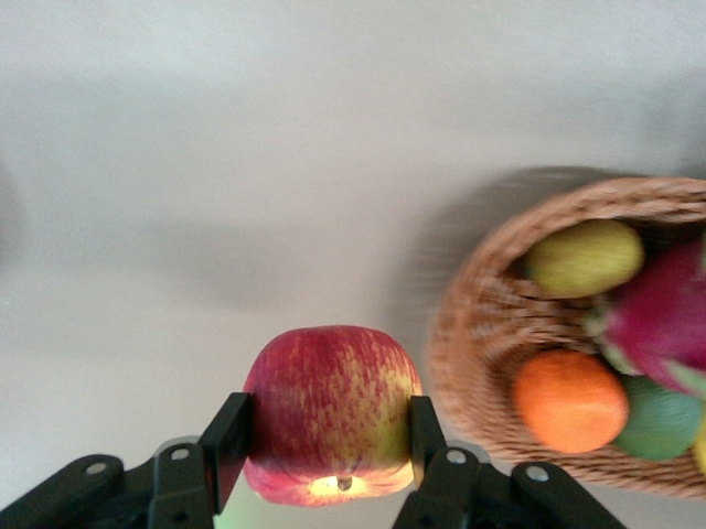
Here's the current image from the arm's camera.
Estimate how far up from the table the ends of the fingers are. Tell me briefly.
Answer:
I'd estimate 7.6 inches.
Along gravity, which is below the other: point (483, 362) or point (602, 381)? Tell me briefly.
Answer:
Point (483, 362) is lower.
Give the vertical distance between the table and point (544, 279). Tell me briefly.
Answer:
It's 2.4 inches up.
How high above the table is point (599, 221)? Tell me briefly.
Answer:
It's 1.9 inches up.
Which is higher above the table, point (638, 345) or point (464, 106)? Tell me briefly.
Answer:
It's point (638, 345).
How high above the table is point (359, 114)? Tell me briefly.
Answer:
It's 0.0 inches up.
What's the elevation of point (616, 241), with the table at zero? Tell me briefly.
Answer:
Its height is 2.4 inches.
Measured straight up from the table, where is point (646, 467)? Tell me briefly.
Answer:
It's 2.0 inches up.
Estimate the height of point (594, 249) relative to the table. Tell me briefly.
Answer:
Its height is 2.6 inches.
